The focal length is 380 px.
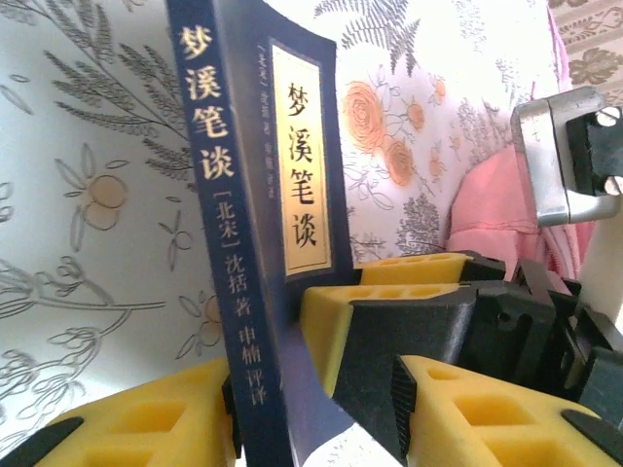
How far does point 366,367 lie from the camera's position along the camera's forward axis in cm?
12.2

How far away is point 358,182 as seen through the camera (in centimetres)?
20.6

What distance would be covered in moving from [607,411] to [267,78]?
14.0 centimetres

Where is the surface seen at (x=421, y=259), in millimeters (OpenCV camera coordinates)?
(50, 12, 178)

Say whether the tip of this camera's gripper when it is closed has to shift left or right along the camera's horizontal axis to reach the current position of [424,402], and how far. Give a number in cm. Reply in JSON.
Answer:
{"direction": "right", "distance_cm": 1.9}

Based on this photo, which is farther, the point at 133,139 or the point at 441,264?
the point at 441,264

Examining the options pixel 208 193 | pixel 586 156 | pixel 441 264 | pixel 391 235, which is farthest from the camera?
pixel 391 235

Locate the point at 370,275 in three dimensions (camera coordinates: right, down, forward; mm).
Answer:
(26, 20, 178)

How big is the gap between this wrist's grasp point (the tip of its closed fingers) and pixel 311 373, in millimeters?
62

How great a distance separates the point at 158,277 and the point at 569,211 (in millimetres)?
133

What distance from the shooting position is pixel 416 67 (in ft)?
0.821

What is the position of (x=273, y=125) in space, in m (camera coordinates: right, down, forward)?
(-0.016, -0.041, 0.144)

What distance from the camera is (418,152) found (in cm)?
25.0

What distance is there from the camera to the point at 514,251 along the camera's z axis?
235 millimetres

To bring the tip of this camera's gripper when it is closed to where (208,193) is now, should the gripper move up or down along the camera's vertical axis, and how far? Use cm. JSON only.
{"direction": "up", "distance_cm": 4.2}

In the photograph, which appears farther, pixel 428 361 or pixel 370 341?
pixel 370 341

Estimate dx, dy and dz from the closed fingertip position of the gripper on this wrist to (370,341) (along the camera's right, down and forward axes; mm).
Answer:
(16, 0, 26)

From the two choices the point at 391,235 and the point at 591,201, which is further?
the point at 391,235

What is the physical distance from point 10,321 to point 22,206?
0.103 feet

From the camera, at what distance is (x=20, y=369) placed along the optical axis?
103mm

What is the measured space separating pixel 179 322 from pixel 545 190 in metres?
0.128

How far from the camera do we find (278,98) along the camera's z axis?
0.146 m

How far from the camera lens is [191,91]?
67 millimetres

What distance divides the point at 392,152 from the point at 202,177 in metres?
0.179

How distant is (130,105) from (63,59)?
2.1 centimetres

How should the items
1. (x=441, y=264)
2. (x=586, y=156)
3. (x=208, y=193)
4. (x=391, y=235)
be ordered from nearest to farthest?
(x=208, y=193) < (x=586, y=156) < (x=441, y=264) < (x=391, y=235)

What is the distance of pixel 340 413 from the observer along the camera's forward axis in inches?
6.66
